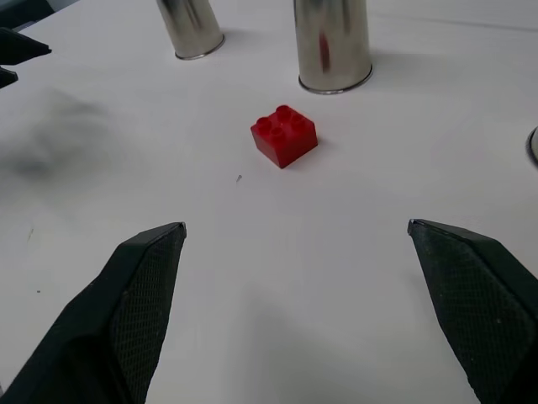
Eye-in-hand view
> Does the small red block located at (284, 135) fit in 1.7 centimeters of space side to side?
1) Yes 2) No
2)
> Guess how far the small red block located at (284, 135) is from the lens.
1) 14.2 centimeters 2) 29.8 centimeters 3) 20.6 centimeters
3)
